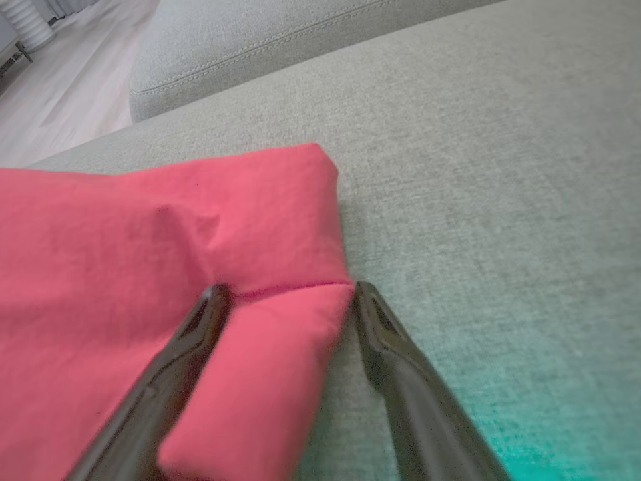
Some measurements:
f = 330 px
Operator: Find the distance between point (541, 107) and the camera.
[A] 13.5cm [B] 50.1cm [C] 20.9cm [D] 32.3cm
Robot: A
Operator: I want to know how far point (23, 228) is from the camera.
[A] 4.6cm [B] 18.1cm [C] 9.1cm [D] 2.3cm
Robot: C
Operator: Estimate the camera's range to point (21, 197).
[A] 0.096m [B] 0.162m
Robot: A
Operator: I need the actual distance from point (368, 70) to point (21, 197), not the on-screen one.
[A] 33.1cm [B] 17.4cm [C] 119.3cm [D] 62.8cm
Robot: B
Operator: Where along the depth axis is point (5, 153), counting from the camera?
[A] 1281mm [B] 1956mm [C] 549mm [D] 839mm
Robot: A
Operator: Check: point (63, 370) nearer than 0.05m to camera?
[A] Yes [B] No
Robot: B
